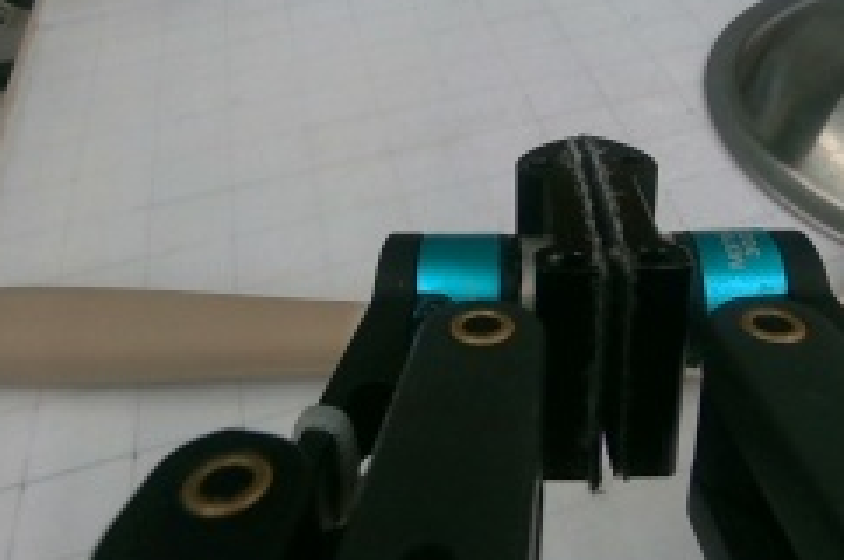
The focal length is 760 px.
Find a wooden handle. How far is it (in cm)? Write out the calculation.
Position in the image: (29, 337)
Edge pixels: (117, 292), (117, 383)
Apparent span = 383 - 292 = 91 px
True span ~ 2.1 cm
Distance = focal length * true span / apparent span = 760 * 2.1 / 91 = 17.5 cm
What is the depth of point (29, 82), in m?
0.272
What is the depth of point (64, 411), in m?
0.176
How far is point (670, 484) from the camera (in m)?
0.155
